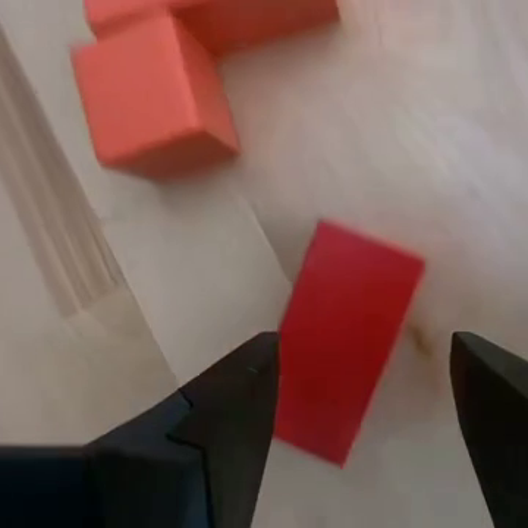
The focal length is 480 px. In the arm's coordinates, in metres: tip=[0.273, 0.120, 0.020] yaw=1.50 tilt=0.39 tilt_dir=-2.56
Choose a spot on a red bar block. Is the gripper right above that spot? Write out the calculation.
Red bar block: pixel (342, 341)
Going straight down, the gripper lands at: (373, 337)
Offset right in the image ≈ -0.008 m
Offset up in the image ≈ -0.001 m
Image right, in the arm's axes = (cos(yaw), sin(yaw)) = (cos(1.50), sin(1.50)) = (0.071, 0.997)
Image up, in the arm's axes = (-sin(yaw), cos(yaw)) = (-0.997, 0.071)
Move = offset right × image right + offset up × image up = -0.008 × (0.071, 0.997) + (-0.001) × (-0.997, 0.071) = (0.000, -0.008) m
Target = tip + move = (0.273, 0.120) + (0.000, -0.008) = (0.273, 0.112) m
Length of the move = √(0.000² + (-0.008)²) = 0.008 m
Lined up (within 0.02 m)? 0.008 < 0.02, so yes
